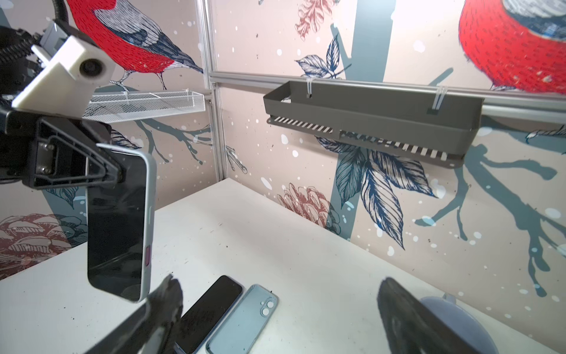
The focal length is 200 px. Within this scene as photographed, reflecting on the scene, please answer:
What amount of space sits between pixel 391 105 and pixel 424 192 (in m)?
0.21

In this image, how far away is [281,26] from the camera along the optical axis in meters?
0.57

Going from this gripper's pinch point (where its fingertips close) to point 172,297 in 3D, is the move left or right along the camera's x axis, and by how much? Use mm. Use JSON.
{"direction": "left", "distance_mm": 46}

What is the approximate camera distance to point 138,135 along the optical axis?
0.67 metres

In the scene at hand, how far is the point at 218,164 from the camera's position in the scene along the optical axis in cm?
93.5

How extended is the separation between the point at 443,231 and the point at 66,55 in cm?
68.6

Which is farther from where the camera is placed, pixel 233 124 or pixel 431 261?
pixel 233 124

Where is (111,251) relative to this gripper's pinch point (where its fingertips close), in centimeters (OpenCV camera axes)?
(-17.5, 2.4, 11.1)

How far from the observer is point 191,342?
37.5cm

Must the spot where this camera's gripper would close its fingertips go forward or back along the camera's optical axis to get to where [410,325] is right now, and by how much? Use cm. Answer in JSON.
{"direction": "back", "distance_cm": 2.1}

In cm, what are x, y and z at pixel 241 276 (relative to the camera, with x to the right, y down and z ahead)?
(-10.2, 24.2, 50.2)

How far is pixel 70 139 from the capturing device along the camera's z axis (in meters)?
0.18

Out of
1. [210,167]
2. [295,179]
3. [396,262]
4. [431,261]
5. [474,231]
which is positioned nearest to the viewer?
[474,231]

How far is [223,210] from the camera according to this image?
0.73m

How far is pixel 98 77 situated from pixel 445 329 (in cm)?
31.7

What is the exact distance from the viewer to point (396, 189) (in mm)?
511

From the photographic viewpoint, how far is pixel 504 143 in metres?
0.36

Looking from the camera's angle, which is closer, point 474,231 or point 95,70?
point 95,70

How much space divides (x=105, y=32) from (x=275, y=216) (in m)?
0.70

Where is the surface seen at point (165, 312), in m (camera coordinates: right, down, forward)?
(-0.047, 0.052, 0.080)

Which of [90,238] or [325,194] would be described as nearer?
[90,238]

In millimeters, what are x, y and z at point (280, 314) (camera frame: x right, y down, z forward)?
(-4, 283, 429)

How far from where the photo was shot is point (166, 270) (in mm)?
510

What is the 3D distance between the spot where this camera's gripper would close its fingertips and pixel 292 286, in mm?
442

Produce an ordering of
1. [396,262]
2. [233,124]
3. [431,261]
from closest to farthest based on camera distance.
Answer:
1. [431,261]
2. [396,262]
3. [233,124]

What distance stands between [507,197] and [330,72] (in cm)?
45.1

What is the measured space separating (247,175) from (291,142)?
0.934ft
